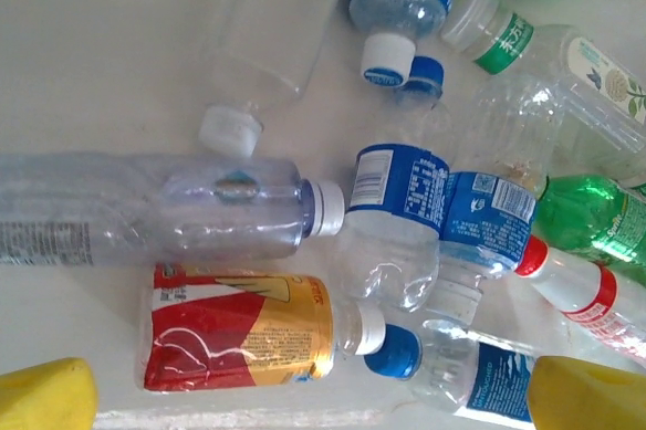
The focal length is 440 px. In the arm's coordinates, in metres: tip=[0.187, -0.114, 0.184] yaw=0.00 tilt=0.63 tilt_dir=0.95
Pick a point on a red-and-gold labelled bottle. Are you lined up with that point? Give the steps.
Red-and-gold labelled bottle: pixel (242, 329)
Where the gripper would land if it went straight down: (213, 308)
Offset right in the picture ≈ 0.014 m
Offset up in the picture ≈ -0.010 m
Picture right, in the arm's axes = (cos(yaw), sin(yaw)) = (cos(0.00), sin(0.00)) = (1.000, 0.000)
Picture up, in the arm's axes = (-sin(yaw), cos(yaw)) = (0.000, 1.000)
Move = offset right × picture right + offset up × picture up = 0.014 × (1.000, 0.000) + (-0.010) × (0.000, 1.000) = (0.014, -0.010) m
Target = tip + move = (0.187, -0.114) + (0.014, -0.010) = (0.201, -0.124) m
Length of the move = √(0.014² + (-0.010)²) = 0.017 m
Lined up (within 0.02 m)? 0.017 < 0.02, so yes
